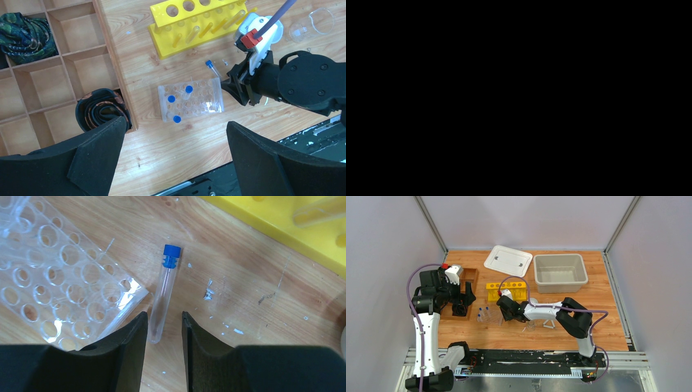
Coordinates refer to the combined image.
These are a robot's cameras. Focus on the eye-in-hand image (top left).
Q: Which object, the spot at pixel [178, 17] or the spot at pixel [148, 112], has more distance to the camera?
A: The spot at pixel [148, 112], by depth.
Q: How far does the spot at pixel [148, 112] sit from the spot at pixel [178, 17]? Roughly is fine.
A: I get 20 centimeters.
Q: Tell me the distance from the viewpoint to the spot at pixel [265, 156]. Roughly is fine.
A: The spot at pixel [265, 156] sits about 8 centimeters away.
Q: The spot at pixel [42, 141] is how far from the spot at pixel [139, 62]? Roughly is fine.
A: I'd say 24 centimeters.
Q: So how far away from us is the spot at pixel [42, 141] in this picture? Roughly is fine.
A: Estimated at 32 centimeters.
